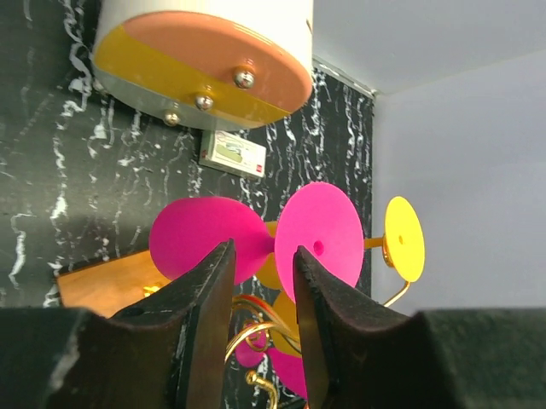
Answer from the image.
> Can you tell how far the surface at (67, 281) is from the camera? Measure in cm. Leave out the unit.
38.4
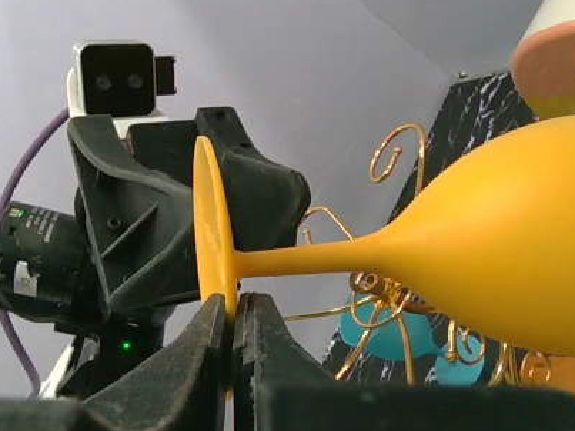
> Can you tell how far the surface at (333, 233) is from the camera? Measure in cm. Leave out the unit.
98.2
